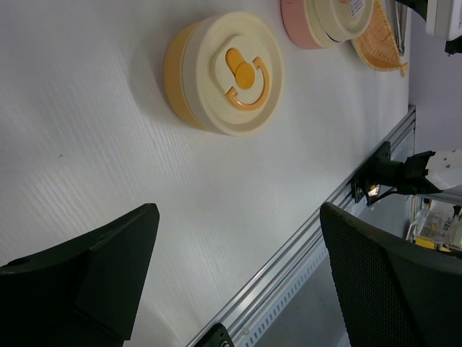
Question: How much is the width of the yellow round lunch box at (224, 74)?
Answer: ~124 mm.

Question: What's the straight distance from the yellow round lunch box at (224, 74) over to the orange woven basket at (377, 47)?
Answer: ~445 mm.

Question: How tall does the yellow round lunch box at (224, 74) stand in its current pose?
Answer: ~67 mm.

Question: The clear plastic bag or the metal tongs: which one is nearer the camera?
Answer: The metal tongs.

